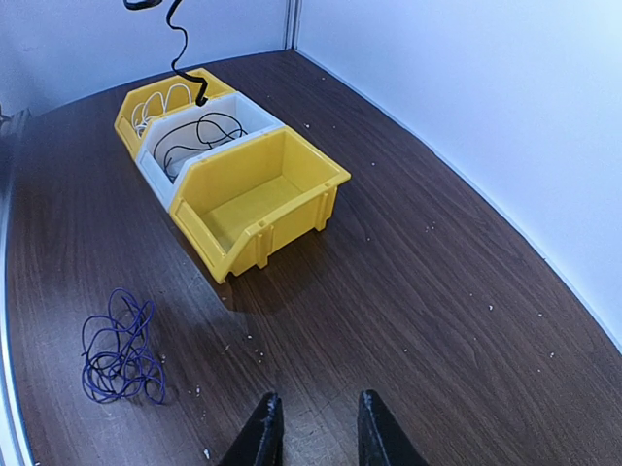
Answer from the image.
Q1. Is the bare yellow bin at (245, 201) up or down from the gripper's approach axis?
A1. down

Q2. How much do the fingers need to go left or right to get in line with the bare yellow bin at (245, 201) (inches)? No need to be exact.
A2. 4 inches to the left

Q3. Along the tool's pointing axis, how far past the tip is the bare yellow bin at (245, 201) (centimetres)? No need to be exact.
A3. 34 centimetres

